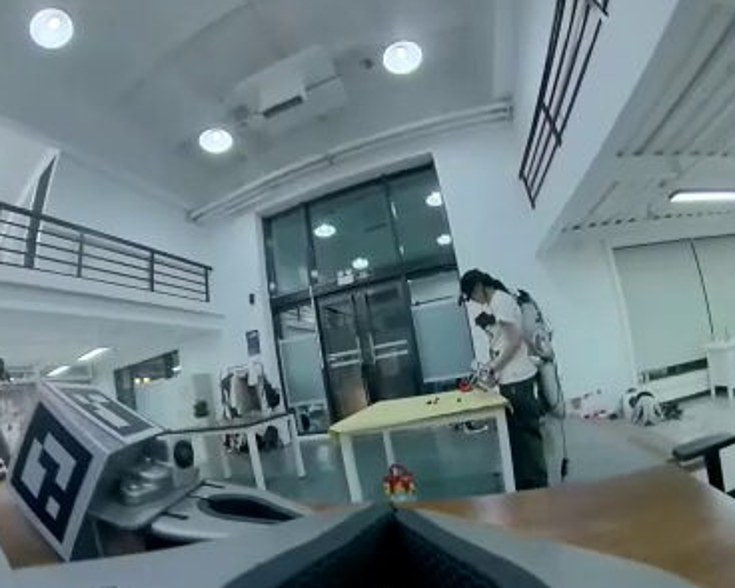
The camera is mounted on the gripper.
* **the surface at (598, 301) ↔ the surface at (442, 423) distance:** 3.60 metres
* **farther-by the surface at (334, 395) vs the surface at (442, 423):** 3.42 metres
* **distance the surface at (268, 321) to the surface at (334, 395):** 1.78 metres
